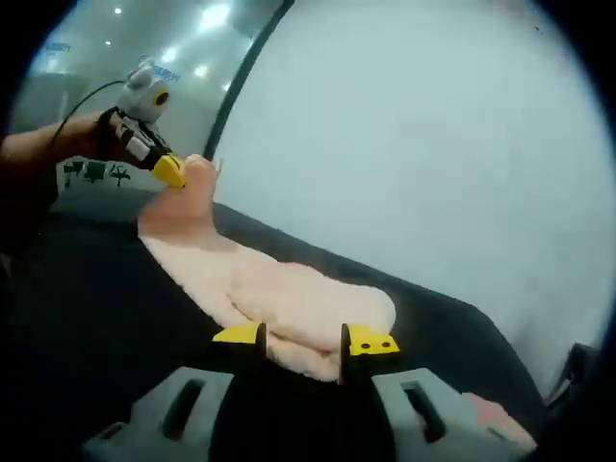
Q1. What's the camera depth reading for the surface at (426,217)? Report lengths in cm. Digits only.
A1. 47.5

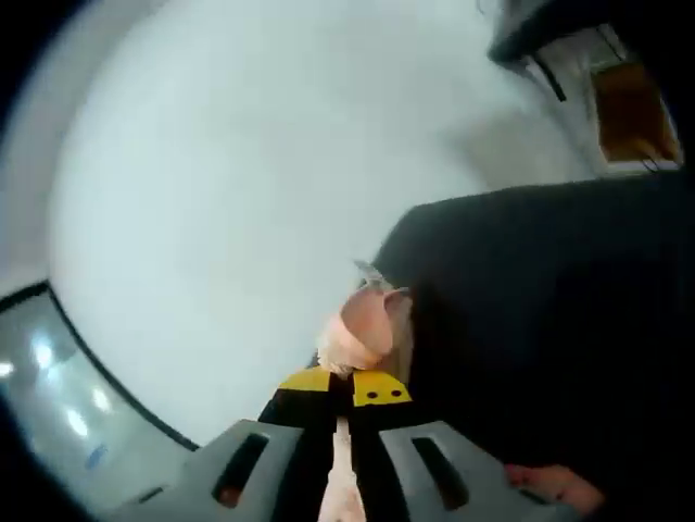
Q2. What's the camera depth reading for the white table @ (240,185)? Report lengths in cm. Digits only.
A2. 46.8

